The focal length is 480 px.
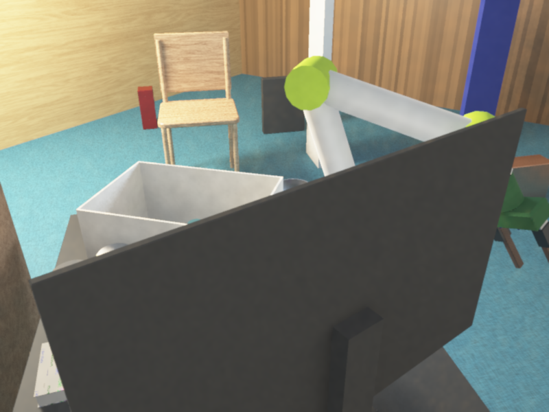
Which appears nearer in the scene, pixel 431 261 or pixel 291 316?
pixel 291 316

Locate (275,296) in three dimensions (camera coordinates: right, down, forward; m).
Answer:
(0.001, 0.086, 0.449)

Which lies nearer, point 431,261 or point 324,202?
point 324,202

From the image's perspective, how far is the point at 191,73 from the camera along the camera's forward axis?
2809 millimetres

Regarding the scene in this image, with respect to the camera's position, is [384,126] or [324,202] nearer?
[324,202]

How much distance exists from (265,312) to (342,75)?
51.4 centimetres

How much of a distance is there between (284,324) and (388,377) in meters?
0.272

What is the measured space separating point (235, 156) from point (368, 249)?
2218mm

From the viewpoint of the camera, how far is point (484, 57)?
237.9 centimetres

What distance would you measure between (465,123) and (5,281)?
1.126 m

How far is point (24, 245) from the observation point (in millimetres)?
2341

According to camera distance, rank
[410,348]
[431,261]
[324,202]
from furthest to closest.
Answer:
1. [410,348]
2. [431,261]
3. [324,202]

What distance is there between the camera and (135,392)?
1.276ft

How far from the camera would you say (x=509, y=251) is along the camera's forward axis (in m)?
0.902

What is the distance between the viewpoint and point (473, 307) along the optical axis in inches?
29.78

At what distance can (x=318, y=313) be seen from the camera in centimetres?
50.2

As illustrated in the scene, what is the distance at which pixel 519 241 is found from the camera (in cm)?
233.5

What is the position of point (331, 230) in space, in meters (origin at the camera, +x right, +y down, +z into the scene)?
(0.056, 0.024, 0.462)

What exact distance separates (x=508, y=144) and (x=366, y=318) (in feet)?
0.968

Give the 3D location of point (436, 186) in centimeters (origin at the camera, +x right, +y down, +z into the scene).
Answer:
(18.6, -2.2, 54.6)

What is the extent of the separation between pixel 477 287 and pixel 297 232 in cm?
43.2

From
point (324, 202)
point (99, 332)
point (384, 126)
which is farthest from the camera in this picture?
point (384, 126)

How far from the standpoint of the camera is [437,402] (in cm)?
76.9
